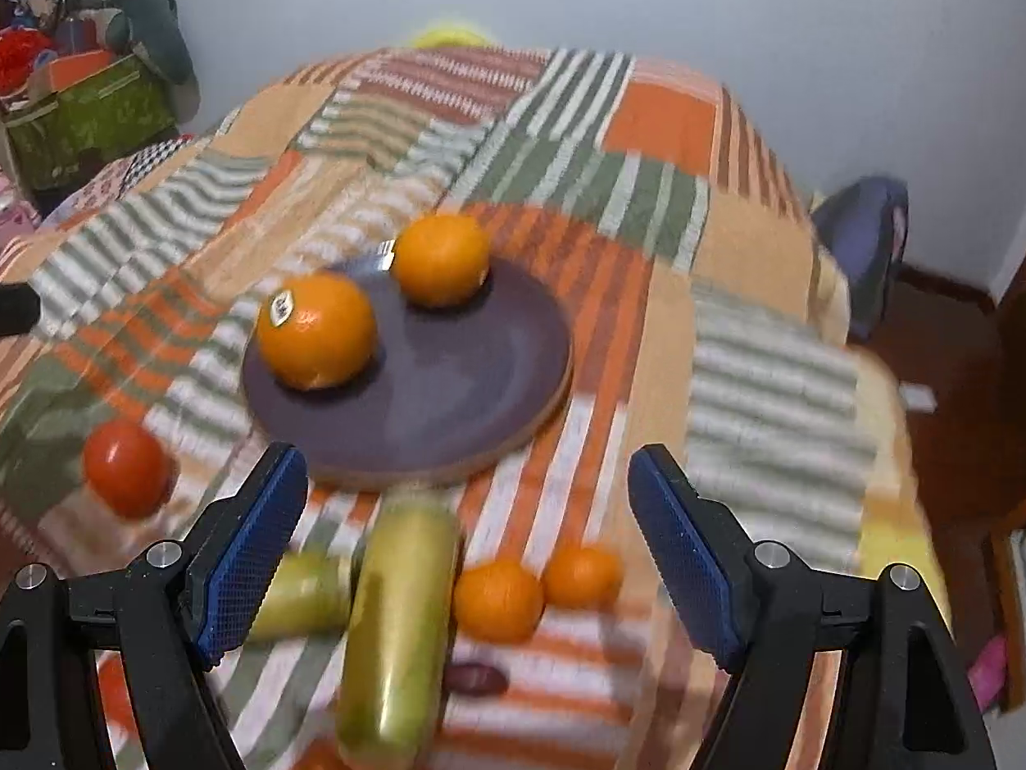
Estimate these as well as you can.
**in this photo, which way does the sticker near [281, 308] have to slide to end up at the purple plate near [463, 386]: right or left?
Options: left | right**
right

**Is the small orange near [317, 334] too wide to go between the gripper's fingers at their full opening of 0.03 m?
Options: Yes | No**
Yes

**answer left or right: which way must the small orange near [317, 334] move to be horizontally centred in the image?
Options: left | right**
right

